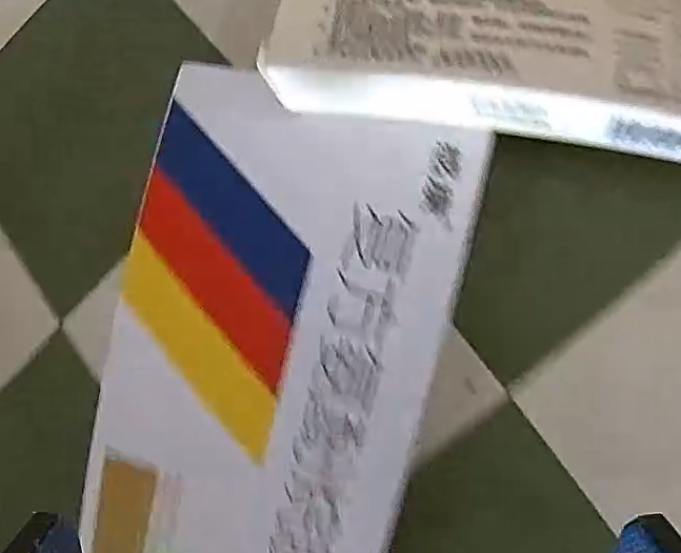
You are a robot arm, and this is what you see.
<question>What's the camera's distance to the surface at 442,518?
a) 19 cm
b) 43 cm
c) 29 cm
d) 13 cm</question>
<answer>d</answer>
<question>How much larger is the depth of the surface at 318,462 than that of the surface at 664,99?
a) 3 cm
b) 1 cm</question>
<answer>a</answer>
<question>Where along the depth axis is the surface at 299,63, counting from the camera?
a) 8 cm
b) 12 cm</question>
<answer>b</answer>
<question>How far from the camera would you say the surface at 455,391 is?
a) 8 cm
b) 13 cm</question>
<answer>b</answer>
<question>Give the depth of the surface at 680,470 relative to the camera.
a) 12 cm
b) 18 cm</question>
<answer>a</answer>
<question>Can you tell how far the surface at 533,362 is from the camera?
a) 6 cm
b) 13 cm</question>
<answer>b</answer>
